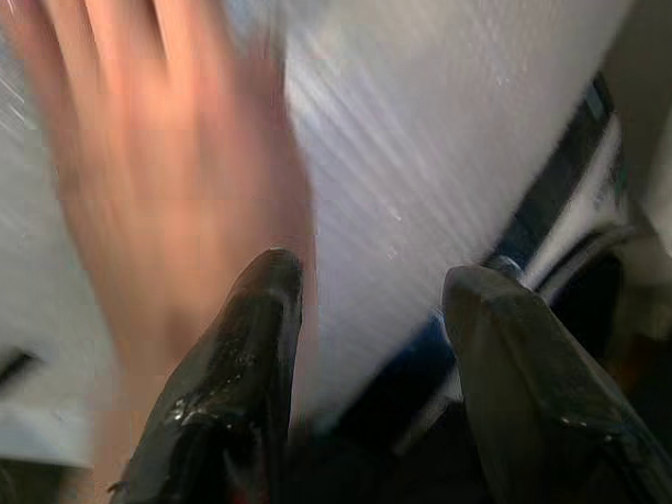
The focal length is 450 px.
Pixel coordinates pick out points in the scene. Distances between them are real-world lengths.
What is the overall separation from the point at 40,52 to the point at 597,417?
0.17m

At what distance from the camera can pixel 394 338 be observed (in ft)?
1.00

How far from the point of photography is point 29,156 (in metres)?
0.15

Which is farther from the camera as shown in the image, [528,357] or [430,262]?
[430,262]

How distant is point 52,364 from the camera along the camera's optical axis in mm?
187

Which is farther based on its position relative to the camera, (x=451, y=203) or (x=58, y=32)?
(x=451, y=203)

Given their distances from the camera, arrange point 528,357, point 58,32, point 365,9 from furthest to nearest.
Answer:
point 365,9, point 58,32, point 528,357

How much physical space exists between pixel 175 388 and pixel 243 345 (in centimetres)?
1.1

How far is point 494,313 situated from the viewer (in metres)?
0.07

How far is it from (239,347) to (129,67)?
0.11 m

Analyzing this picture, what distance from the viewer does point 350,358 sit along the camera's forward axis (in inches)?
11.34

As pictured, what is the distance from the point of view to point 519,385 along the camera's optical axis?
0.209 ft

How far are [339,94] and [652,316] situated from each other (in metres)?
0.94

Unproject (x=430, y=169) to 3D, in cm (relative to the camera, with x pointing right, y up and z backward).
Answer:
(5.4, 4.7, -25.2)

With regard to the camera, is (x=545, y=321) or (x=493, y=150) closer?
(x=545, y=321)

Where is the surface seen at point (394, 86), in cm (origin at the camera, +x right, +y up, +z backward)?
(3.0, 8.4, -22.3)

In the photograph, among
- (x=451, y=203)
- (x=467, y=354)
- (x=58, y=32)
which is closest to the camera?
(x=467, y=354)

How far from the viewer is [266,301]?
0.239ft

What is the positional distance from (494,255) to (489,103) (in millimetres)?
174

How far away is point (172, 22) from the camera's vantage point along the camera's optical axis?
0.13 meters

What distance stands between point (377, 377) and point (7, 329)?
0.23m

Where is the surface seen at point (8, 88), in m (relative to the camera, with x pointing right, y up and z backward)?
(-0.108, 0.054, -0.148)

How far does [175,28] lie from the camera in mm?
130
